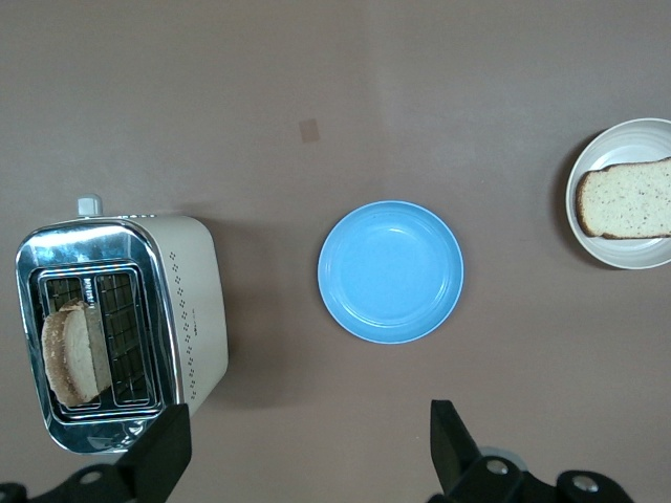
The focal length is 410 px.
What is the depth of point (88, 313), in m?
0.409
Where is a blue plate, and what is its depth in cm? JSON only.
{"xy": [390, 271], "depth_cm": 57.3}
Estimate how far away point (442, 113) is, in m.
0.555
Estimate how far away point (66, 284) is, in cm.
41.5
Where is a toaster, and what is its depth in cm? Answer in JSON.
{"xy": [190, 315], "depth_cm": 46.0}
